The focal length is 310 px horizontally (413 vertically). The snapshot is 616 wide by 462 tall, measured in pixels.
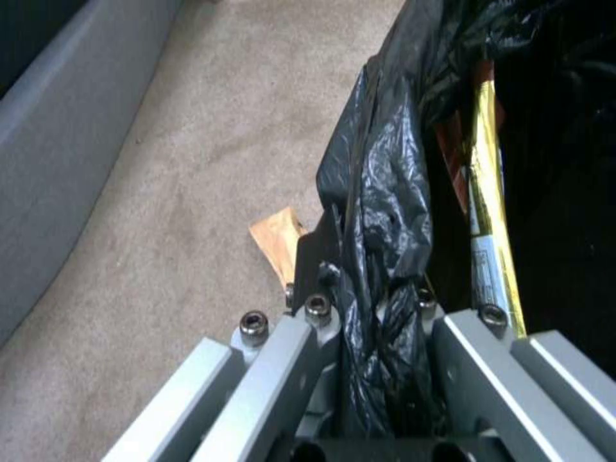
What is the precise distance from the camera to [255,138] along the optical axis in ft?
2.031

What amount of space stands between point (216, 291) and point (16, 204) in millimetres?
307

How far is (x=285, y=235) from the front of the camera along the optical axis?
444 mm

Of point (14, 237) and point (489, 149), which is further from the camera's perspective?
point (14, 237)

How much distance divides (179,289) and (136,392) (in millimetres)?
123

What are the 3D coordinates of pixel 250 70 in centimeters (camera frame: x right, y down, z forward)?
(-13.1, -28.2, 72.2)

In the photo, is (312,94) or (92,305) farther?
(312,94)

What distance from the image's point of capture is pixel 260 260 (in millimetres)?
495

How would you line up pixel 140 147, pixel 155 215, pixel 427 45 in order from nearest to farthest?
pixel 427 45 < pixel 155 215 < pixel 140 147

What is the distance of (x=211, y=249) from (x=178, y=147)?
0.731 feet

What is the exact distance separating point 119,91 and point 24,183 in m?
0.243

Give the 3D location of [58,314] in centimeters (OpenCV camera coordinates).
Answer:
(-40.7, 10.1, 50.3)

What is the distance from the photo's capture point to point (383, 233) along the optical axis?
104 mm

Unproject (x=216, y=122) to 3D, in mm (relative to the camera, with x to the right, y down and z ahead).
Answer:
(-191, -174, 658)

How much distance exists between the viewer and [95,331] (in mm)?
481

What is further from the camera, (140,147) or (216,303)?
(140,147)

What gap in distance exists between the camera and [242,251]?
507mm

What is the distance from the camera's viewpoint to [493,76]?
0.513 ft

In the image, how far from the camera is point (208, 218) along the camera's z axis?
21.56 inches

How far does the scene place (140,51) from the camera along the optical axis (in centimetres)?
69.4

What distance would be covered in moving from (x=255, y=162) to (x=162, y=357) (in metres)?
0.298

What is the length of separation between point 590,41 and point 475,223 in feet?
0.324

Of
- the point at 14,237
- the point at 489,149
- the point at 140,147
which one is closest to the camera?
the point at 489,149
